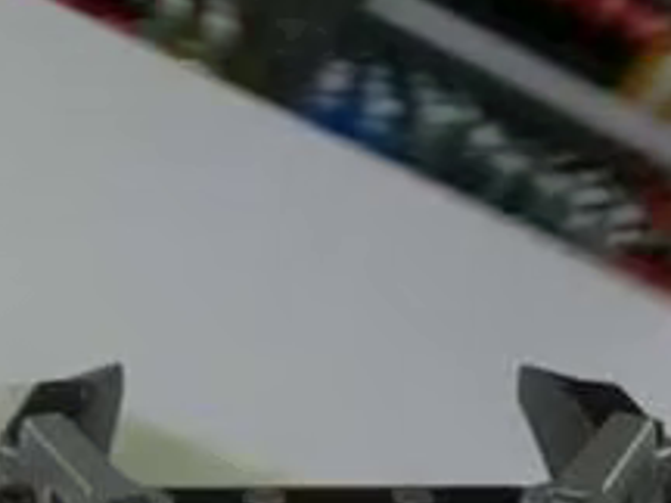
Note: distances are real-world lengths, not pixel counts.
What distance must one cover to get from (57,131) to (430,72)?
49.23 inches

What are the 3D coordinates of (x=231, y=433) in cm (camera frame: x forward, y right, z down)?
(33.8, -3.4, 5.8)

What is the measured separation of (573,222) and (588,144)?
0.260 m

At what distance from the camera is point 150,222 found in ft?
1.331

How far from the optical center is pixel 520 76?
144.2cm

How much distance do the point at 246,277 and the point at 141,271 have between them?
0.051 meters

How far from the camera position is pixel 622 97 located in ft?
4.983

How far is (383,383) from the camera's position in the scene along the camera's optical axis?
16.21 inches

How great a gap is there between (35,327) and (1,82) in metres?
0.148

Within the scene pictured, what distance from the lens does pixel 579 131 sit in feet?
5.834

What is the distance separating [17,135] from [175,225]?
0.073 meters

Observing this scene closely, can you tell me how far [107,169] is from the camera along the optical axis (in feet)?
1.364

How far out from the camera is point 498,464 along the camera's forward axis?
1.369 ft

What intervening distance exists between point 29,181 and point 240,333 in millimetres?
98

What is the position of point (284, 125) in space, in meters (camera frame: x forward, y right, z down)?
(0.559, -0.029, -0.069)

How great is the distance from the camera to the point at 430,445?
1.304 ft

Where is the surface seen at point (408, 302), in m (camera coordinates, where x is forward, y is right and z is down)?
(0.475, 0.032, 0.022)

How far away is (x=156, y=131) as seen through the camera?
46.8 centimetres
